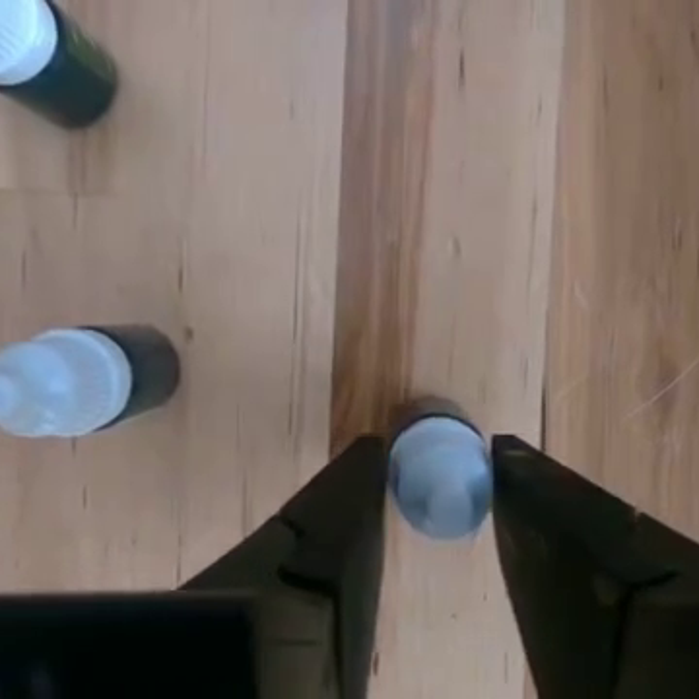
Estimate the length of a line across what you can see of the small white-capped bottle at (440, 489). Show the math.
Physical size ≈ 1.9 cm
Edges: (440, 418), (440, 538)
Size in pixels = 538 - 418 = 120 px
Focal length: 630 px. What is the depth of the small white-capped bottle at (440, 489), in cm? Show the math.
Depth = focal length · physical size / size in pixels = 630 · 1.9 / 120 = 10.0 cm
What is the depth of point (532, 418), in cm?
13.2
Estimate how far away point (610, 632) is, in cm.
6.1
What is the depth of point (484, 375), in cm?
13.2
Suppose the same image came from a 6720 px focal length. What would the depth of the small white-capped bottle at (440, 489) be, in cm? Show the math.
Depth = focal length · physical size / size in pixels = 6720 · 1.9 / 120 = 106.4 cm
